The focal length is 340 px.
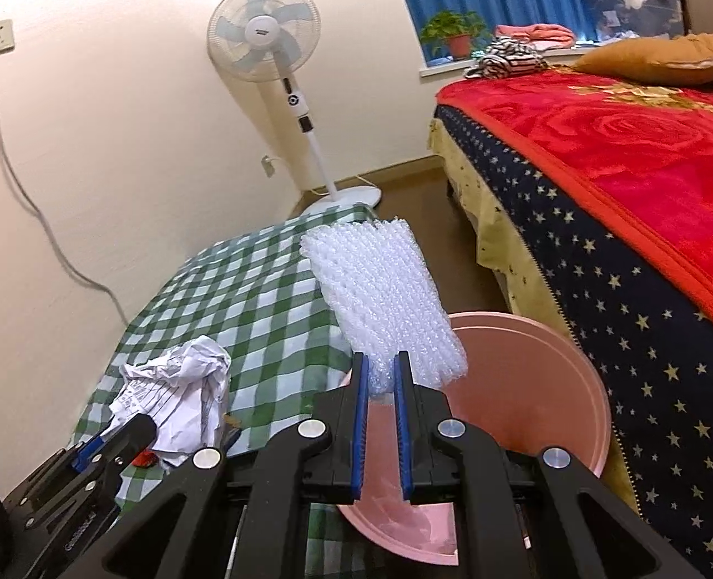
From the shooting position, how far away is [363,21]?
3.824 feet

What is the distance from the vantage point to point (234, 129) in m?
1.146

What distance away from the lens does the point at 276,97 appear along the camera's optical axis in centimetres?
140.9

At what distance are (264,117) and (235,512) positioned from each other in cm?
165.1

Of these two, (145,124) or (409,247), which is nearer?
(409,247)

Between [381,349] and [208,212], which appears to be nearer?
[381,349]

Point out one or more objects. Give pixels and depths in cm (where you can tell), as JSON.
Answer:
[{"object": "pink bin", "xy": [547, 389], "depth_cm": 30.1}, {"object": "white bubble-wrap sheet", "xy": [380, 295], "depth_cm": 14.4}, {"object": "red blanket", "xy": [686, 184]}]

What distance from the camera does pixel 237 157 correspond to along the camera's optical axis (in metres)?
1.136

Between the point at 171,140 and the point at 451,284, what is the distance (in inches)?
35.27

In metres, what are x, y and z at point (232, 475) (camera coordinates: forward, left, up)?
(0.070, 0.031, -0.045)

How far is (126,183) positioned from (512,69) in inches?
39.55

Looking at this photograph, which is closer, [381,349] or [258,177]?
[381,349]

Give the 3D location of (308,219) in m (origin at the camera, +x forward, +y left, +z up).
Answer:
(0.647, 0.094, 0.134)

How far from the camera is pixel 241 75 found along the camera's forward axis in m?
1.102

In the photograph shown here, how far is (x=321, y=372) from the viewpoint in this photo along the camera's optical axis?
1.082 ft

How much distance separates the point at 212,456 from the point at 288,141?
1679 mm

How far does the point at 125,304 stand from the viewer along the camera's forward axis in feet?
1.902

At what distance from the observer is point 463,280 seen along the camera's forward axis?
931 mm
